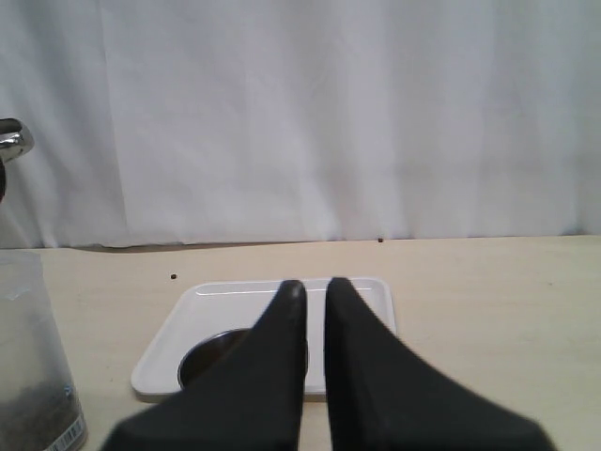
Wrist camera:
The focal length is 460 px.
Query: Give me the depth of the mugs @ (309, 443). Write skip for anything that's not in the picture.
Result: skip
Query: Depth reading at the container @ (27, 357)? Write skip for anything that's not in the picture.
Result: 32.8 cm or so.
